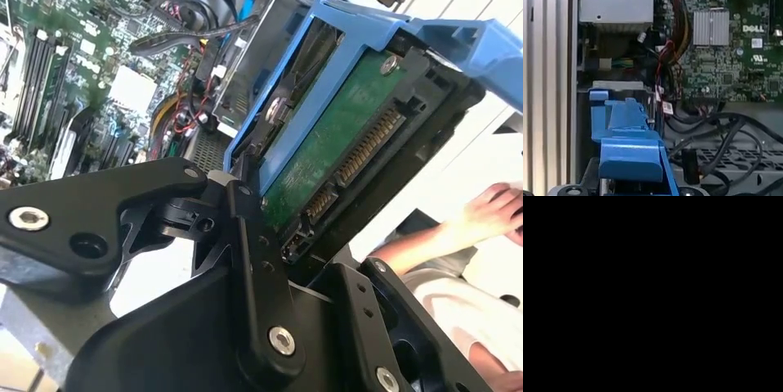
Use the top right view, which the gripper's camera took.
(1) Along the viewing direction, how far away is the point at column 562, row 112? [centimeters]
Solution: The camera is 43.6 cm from the point at column 562, row 112.
(2) Say which is more distant from the camera: the point at column 645, row 184 or the point at column 682, row 35.
Solution: Looks like the point at column 682, row 35.
(3) If I drew a straight line from the point at column 682, row 35 to the point at column 562, row 112, how long would it be? [centimeters]
Solution: Around 18.8 cm.
(4) So how far away from us is the point at column 561, row 106 in this picture? [centimeters]
Solution: It's roughly 43.5 cm from the lens.
(5) Camera-to-point at column 529, row 180 range? [centimeters]
Solution: I'd estimate 43.6 cm.
(6) distance the point at column 645, row 184 and the point at column 529, row 180
[centimeters]
Solution: That's roughly 36.8 cm.
(7) How far from the point at column 558, row 21 is the point at column 686, row 81? [centimeters]
Solution: About 18.3 cm.
